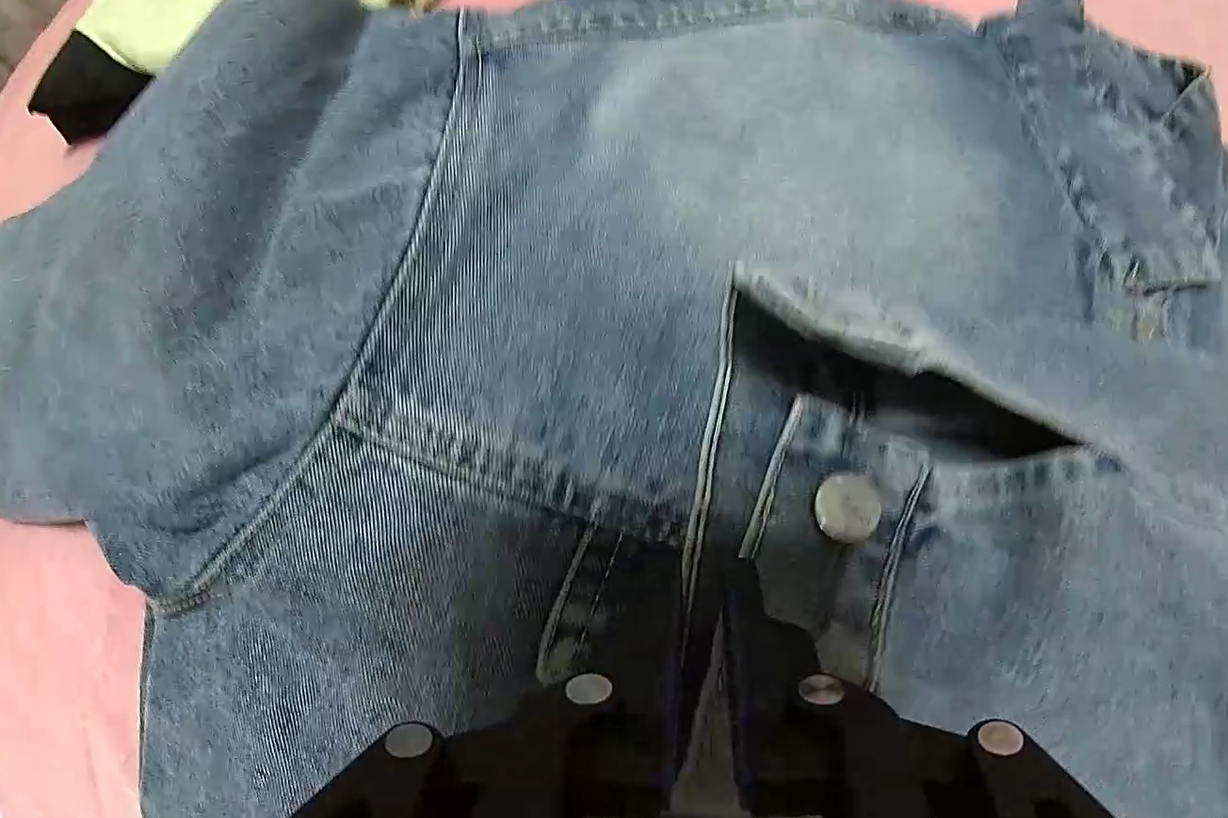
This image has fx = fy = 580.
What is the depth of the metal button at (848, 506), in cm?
12.3
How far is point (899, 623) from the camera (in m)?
0.117
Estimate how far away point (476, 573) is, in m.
0.106
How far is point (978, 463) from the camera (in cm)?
12.8
